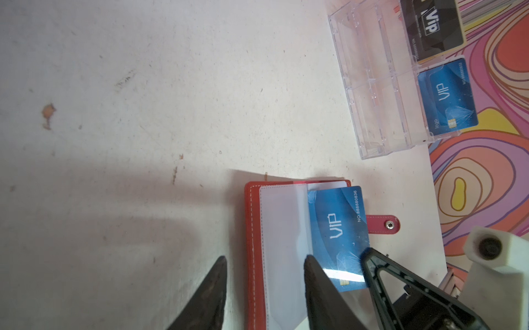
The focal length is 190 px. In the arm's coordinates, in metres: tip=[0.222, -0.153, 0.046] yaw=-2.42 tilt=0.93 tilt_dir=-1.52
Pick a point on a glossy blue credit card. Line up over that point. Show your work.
Glossy blue credit card: pixel (335, 225)
Where the gripper would land: (227, 254)
Error right in the image ≈ 0.097 m
Error up in the image ≈ 0.012 m
Image right, in the arm's axes = (cos(yaw), sin(yaw)) = (cos(-2.42), sin(-2.42)) = (-0.751, -0.661)
Image up, in the arm's axes = (-sin(yaw), cos(yaw)) = (0.661, -0.751)
Move = error right × image right + error up × image up = 0.097 × (-0.751, -0.661) + 0.012 × (0.661, -0.751) = (-0.065, -0.073) m
Target = tip + move = (0.222, -0.153) + (-0.065, -0.073) = (0.157, -0.226) m
Length of the move = √((-0.065)² + (-0.073)²) = 0.098 m
Already lined up (within 0.02 m)? 0.098 ≥ 0.02, so no
